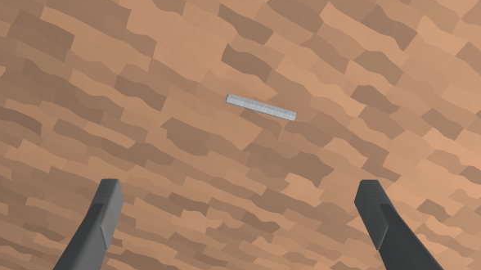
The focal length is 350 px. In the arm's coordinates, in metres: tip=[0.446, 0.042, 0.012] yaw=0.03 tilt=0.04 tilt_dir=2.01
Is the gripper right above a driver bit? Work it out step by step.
Driver bit: pixel (260, 107)
Where the gripper would land: (233, 91)
Offset right in the image ≈ 0.019 m
Offset up in the image ≈ -0.010 m
Image right, in the arm's axes = (cos(yaw), sin(yaw)) = (cos(0.03), sin(0.03)) = (1.000, 0.030)
Image up, in the arm's axes = (-sin(yaw), cos(yaw)) = (-0.030, 1.000)
Move = offset right * image right + offset up * image up = 0.019 * (1.000, 0.030) + (-0.010) * (-0.030, 1.000) = (0.019, -0.009) m
New position = tip + move = (0.446, 0.042) + (0.019, -0.009) = (0.465, 0.033) m
Length of the move = sqrt(0.019^2 + (-0.009)^2) = 0.021 m
Lined up (within 0.02 m)? 0.021 >= 0.02, so no
